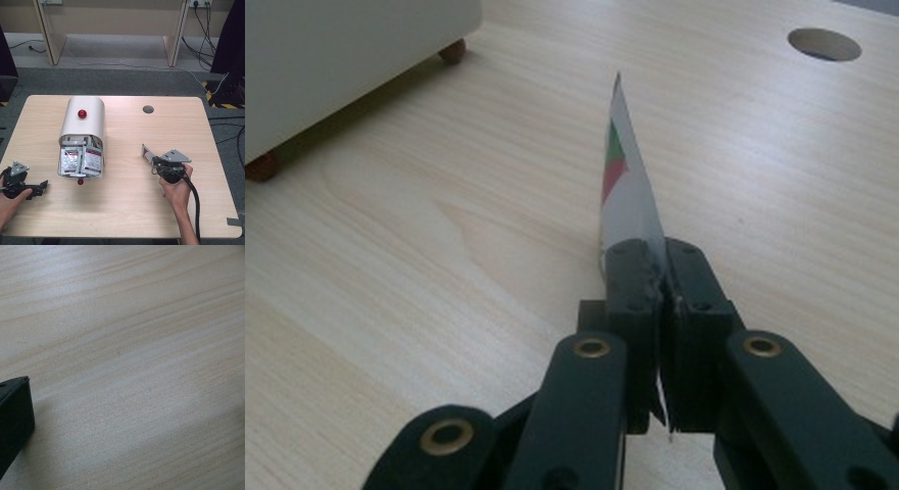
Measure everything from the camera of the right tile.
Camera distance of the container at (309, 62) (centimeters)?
18.8cm.
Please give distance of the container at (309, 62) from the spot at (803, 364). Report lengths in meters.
0.209m.
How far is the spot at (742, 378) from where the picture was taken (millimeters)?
63mm.
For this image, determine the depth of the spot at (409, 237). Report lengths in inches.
7.2in.
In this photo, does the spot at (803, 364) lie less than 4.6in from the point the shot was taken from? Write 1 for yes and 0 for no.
1
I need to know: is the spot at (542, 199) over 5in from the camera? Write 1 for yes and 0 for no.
1
